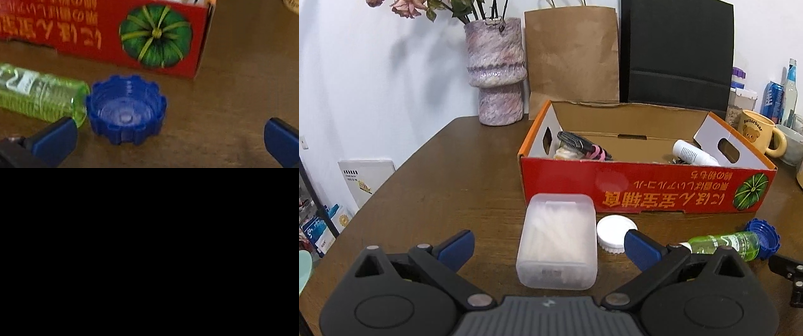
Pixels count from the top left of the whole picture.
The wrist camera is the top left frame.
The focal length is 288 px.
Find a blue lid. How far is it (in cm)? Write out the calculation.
Pixel: (127, 109)
Opposite edges: (87, 110), (166, 110)
Apparent span = 166 - 87 = 79 px
True span ≈ 5.2 cm
Distance = focal length * true span / apparent span = 288 * 5.2 / 79 = 19.0 cm
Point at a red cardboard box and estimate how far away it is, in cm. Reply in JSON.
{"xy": [70, 20], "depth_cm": 23.8}
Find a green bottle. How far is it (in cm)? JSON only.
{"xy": [32, 93], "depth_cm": 17.3}
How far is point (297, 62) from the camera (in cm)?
29.7
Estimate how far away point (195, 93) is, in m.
0.239
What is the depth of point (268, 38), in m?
0.337
